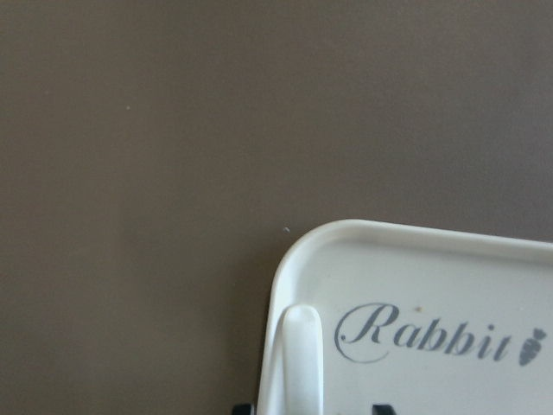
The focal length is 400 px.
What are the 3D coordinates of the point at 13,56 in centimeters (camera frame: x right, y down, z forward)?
(-13.5, -7.6, 20.3)

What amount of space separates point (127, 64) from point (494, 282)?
0.20m

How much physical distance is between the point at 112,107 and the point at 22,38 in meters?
0.06

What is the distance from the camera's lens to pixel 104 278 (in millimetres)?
195

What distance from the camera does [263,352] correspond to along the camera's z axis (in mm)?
177

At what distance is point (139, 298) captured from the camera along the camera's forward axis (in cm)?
19.3

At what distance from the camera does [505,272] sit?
17.2 centimetres

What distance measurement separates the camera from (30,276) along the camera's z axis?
19.9 centimetres

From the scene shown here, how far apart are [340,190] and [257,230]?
4.2 cm

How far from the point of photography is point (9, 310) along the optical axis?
200mm

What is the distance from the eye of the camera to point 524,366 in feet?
0.56

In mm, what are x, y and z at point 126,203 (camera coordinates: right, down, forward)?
(-74, -1, 195)

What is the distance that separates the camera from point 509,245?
6.56 inches

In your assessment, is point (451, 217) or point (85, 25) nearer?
point (451, 217)

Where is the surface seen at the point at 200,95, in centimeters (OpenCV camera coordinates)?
(-3.7, -5.3, 19.2)

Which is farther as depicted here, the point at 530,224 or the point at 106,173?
the point at 106,173

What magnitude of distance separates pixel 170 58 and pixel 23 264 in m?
0.13

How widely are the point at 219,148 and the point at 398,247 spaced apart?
9.4 cm

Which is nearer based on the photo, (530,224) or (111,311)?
(530,224)

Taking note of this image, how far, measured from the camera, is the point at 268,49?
7.43 inches
